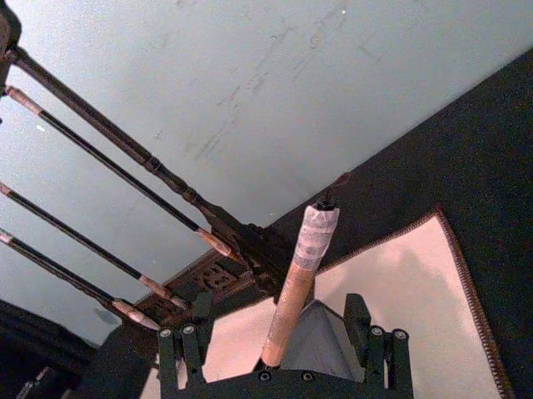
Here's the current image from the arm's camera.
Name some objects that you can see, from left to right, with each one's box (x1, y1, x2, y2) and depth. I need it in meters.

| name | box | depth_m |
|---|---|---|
| black rod | [0, 228, 160, 330] | 0.420 |
| black rod | [6, 47, 242, 230] | 0.236 |
| white cloth mat | [203, 216, 501, 399] | 0.256 |

